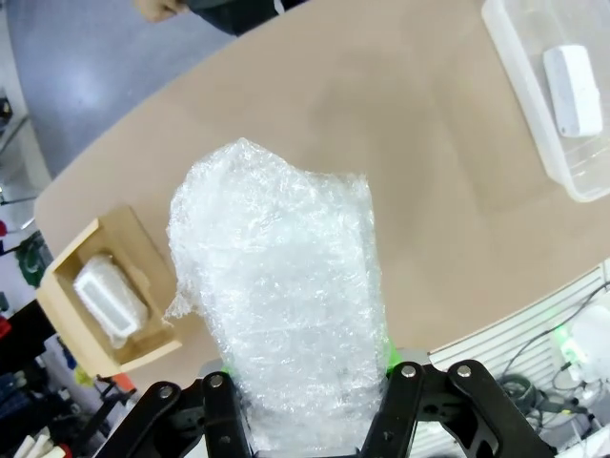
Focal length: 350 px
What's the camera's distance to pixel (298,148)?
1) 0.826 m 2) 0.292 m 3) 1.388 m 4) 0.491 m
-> 4) 0.491 m
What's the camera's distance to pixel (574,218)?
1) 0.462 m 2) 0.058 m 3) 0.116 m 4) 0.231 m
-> 1) 0.462 m
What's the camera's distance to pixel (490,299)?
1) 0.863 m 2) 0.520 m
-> 2) 0.520 m
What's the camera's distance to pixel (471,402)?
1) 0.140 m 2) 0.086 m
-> 2) 0.086 m
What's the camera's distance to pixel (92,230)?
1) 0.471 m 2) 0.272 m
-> 1) 0.471 m
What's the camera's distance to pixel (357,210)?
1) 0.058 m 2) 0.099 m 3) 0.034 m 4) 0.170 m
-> 2) 0.099 m
